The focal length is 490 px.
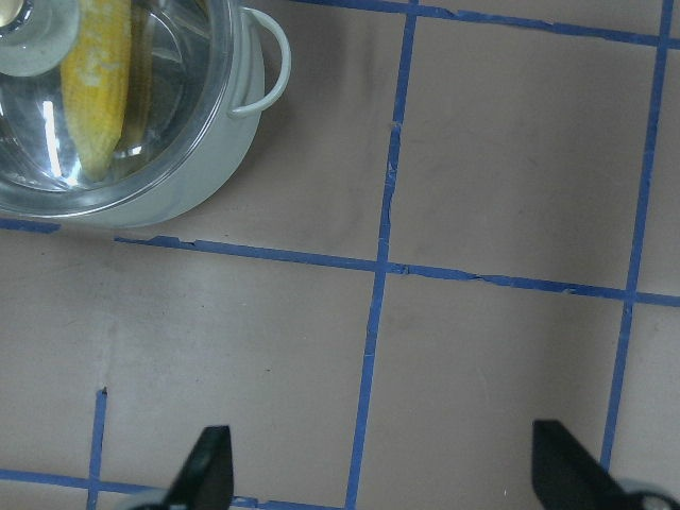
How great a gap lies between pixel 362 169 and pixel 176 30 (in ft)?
0.634

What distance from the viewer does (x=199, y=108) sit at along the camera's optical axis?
32.1cm

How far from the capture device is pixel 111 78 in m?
0.362

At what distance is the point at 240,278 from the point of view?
1.488ft

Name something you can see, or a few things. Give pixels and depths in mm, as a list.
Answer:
- pot (203, 181): 374 mm

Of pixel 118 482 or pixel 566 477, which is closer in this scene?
pixel 566 477

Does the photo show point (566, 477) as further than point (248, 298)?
No

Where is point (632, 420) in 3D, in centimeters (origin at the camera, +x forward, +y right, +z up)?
(46.3, 27.4, -15.4)

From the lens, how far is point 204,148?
13.01 inches

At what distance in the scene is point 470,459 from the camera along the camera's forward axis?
462 mm

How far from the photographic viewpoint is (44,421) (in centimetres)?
45.4

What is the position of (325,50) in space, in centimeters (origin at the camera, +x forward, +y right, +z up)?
(44.6, -1.4, 18.7)

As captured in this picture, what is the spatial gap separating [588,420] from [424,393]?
157mm

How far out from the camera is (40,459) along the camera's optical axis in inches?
17.86

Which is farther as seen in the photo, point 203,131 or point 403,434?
point 403,434

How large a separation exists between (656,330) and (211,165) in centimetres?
42.4

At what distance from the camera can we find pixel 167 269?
1.484 ft

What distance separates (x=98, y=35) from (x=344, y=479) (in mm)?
424
